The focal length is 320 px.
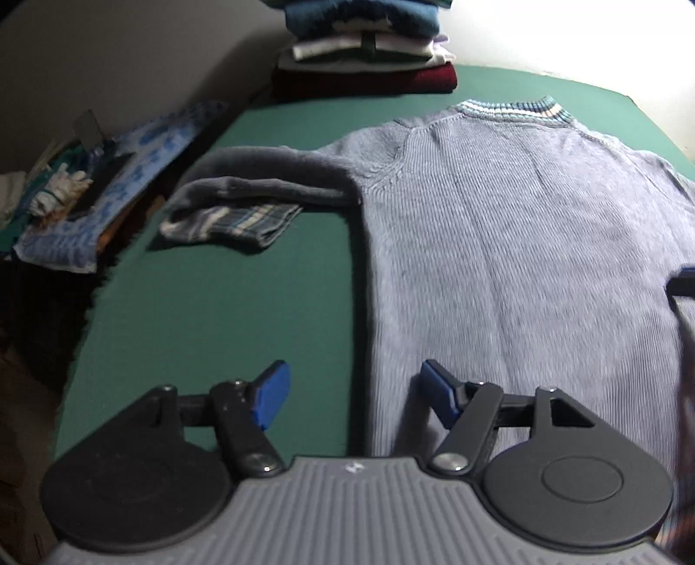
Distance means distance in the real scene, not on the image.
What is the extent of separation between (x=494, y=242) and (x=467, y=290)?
4.8 cm

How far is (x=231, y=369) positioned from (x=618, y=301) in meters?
0.26

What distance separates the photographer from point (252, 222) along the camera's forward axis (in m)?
0.26

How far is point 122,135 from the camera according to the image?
21.62 inches

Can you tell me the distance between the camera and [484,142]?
0.30 meters

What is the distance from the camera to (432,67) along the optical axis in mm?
378

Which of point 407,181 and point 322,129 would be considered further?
point 322,129

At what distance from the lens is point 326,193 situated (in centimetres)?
25.6

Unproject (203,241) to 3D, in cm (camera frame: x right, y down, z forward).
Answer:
(-13.6, -4.3, 26.3)

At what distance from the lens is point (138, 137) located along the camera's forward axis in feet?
1.67

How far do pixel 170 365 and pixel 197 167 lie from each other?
7.72 inches

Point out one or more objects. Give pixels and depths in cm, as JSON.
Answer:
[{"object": "green table", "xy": [218, 304], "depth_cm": 22.0}, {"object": "blue patterned cloth", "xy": [130, 165], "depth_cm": 43.0}, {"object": "grey-blue knit sweater", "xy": [499, 244], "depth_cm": 21.3}]

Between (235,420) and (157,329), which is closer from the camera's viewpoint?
(235,420)

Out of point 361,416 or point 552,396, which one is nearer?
point 552,396

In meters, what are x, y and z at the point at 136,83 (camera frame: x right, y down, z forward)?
(-0.561, -0.528, 0.550)

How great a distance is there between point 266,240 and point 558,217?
9.34 inches

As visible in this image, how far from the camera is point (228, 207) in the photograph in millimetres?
271

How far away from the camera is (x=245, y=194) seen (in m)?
0.27
